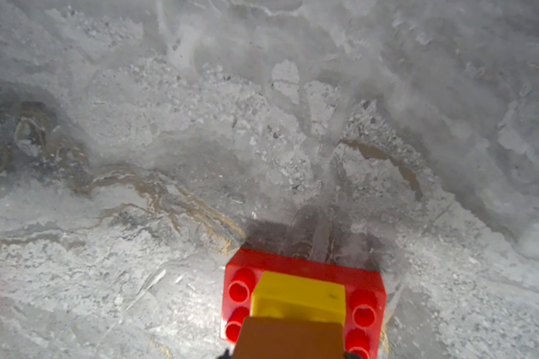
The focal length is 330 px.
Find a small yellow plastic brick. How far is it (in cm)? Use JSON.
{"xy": [295, 296], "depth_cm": 10.7}
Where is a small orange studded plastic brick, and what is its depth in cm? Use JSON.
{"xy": [288, 342], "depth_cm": 9.0}
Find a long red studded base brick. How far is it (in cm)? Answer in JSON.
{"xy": [303, 264], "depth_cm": 14.0}
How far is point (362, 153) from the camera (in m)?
0.136
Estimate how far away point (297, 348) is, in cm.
8.8
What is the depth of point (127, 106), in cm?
14.6
